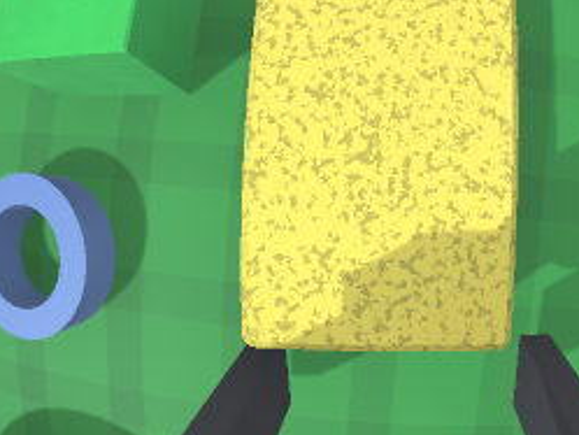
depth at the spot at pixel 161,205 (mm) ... 153
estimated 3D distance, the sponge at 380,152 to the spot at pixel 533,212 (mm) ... 64
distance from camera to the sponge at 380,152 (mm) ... 106
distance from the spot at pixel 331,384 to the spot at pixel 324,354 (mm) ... 10
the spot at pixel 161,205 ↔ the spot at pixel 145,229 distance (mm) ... 9
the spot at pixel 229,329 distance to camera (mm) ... 151
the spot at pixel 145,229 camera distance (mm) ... 154
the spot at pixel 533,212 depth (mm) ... 137
